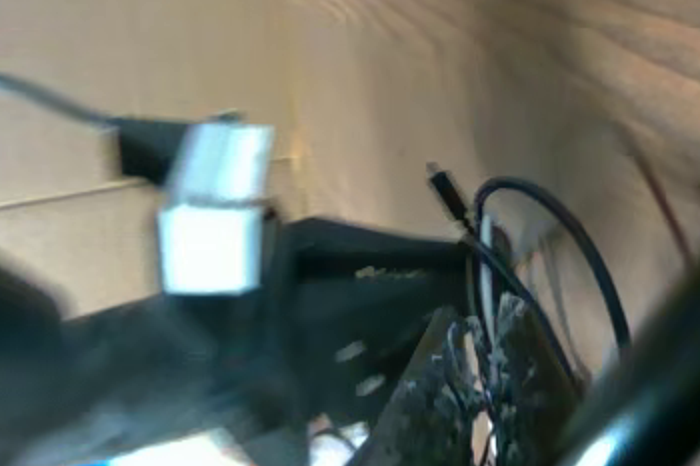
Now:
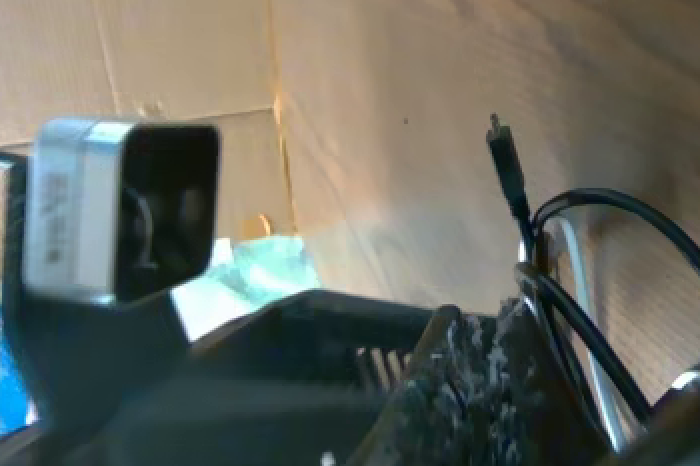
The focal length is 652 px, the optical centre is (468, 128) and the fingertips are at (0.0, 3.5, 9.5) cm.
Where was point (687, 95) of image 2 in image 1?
[591, 100]
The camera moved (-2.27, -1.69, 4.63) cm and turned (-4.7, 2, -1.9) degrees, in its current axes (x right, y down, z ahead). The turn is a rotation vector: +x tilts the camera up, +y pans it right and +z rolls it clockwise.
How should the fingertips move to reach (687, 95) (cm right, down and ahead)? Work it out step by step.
Same point in image 1: (591, 100)
Lens distortion: small
With the camera's turn undone = (591, 100) rotated by (4.7, -2, 1.9) degrees = (570, 50)
Shift in x = 570 − 687 = -117 px
Pixels from centre = 570 − 468 = 102 px
Depth = (focal length × move right − pixels from centre × move ahead) ÷ shift = (652 × (-2.27) − 102 × 4.63) ÷ (-117) = (-1480.04 − 472.26) ÷ (-117) = -1952.3 ÷ (-117) = 16.7 cm
Right of the camera = (x − centre x) × depth ÷ focal length = (687 − 468) × 16.7 ÷ 652 = 5.6 cm
Down from the camera = (y − centre y) × depth ÷ focal length = (95 − 128) × 16.7 ÷ 652 = -0.8 cm
Offset = (right, down, depth) − fingertips = (5.6, -0.8, 16.7) − (0.0, 3.5, 9.5) = (5.6, -4.3, 7.2) cm
Between the fingers? no
